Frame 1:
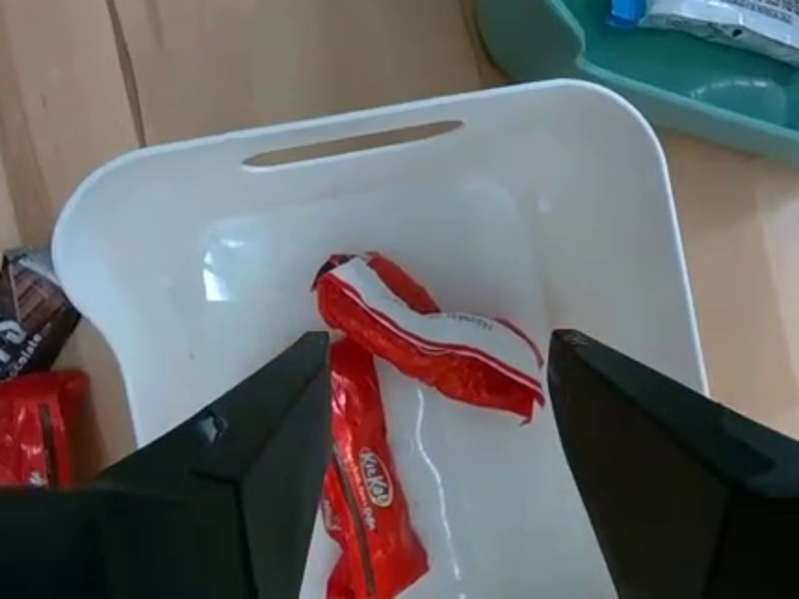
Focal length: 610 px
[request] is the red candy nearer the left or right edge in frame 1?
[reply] Left
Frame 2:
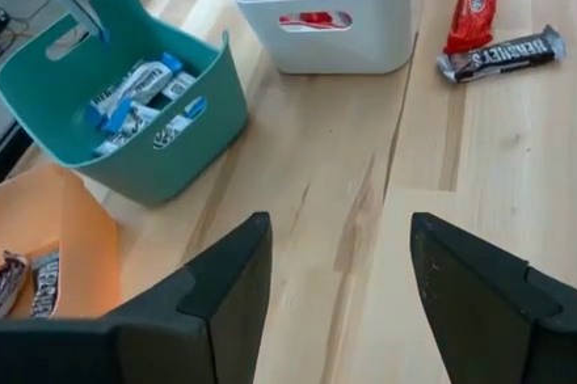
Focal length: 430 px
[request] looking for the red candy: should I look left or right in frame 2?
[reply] Right
